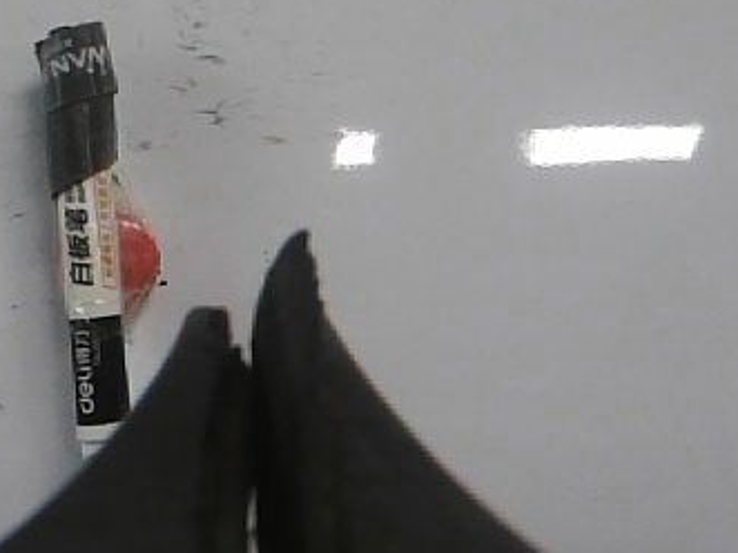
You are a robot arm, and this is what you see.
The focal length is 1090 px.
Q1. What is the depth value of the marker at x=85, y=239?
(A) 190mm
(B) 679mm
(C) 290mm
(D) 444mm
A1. (C)

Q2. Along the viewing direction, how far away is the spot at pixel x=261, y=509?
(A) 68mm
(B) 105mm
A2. (B)

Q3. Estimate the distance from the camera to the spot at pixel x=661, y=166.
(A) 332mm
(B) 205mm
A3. (A)

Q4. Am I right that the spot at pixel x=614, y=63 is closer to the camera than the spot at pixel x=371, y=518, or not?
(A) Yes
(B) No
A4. (B)

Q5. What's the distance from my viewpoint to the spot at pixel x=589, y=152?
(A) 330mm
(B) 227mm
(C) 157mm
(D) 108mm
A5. (A)

